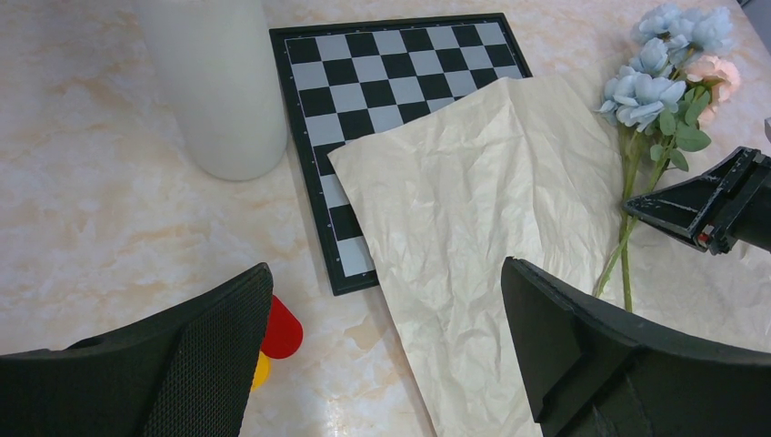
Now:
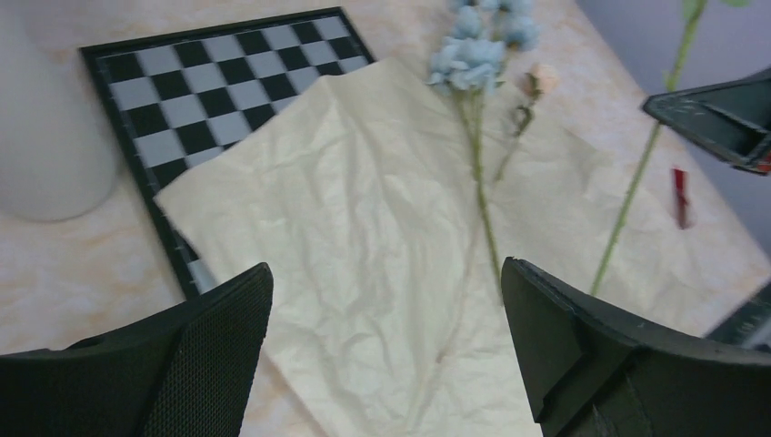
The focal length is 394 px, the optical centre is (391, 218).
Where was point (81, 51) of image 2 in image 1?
[270, 32]
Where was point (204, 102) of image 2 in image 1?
[366, 92]
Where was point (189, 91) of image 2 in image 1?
[356, 79]
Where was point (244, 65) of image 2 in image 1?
[407, 60]
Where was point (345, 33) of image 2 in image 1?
[504, 40]
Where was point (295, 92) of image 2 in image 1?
[451, 94]
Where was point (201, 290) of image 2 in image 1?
[344, 269]
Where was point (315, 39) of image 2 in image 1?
[474, 43]
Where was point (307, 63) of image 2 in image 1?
[465, 66]
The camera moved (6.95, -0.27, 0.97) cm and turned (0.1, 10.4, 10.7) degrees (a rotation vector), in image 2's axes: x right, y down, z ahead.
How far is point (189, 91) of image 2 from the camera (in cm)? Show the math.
Match in image 1: (356, 79)
Lens distortion: small
Corrected for the turn = (356, 79) rotated by (-0.1, -10.4, -10.7) degrees = (256, 90)
Shift in x = 256 - 189 = 67 px
Pixels from centre = 256 - 391 = -135 px
Depth = (focal length * move right - pixels from centre * move ahead) / shift = (394 * 6.95 - (-135) * 0.97) / 67 = (2738.3 - (-130.95)) / 67 = 2869.25 / 67 = 42.8 cm
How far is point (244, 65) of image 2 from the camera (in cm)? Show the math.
Match in image 1: (407, 60)
Lens distortion: small
Corrected for the turn = (407, 60) rotated by (-0.1, -10.4, -10.7) degrees = (305, 65)
Shift in x = 305 - 244 = 61 px
Pixels from centre = 305 - 391 = -86 px
Depth = (focal length * move right - pixels from centre * move ahead) / shift = (394 * 6.95 - (-86) * 0.97) / 61 = (2738.3 - (-83.42)) / 61 = 2821.72 / 61 = 46.3 cm
